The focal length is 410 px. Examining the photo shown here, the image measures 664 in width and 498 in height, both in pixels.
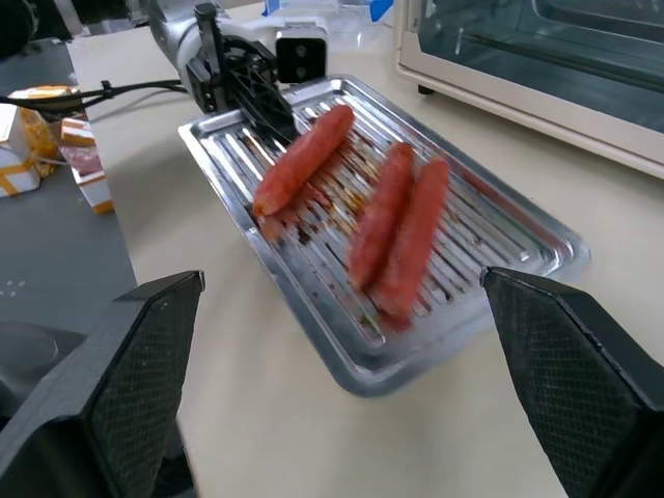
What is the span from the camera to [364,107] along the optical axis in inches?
11.93

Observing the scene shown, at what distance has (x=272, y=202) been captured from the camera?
22.4 centimetres

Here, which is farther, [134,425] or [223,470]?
[223,470]

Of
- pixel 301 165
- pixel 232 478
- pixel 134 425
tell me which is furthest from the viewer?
pixel 301 165

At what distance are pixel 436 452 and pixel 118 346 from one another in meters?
0.14

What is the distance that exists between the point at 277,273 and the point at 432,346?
0.08 m

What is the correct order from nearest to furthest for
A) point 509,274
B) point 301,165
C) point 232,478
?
point 509,274
point 232,478
point 301,165

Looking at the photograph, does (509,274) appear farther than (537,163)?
No

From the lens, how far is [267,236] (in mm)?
224

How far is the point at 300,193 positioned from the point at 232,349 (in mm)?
97

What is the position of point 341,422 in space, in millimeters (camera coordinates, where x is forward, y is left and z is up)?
(181, -7, -77)

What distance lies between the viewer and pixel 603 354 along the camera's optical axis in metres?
0.06

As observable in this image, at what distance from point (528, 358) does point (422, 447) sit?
0.10 m

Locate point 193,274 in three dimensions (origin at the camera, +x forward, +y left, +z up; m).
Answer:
(0.099, 0.032, -0.006)

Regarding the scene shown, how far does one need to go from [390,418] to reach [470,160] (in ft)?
0.54

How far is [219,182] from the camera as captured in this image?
0.25m

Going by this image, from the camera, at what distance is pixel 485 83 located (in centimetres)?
32.8

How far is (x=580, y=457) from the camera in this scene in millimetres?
66

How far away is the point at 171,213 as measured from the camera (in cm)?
30.4

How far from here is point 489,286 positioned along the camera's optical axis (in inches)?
4.02

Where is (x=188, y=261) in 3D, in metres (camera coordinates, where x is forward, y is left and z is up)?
(0.268, 0.091, -0.009)

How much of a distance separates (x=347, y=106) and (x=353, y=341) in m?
0.17
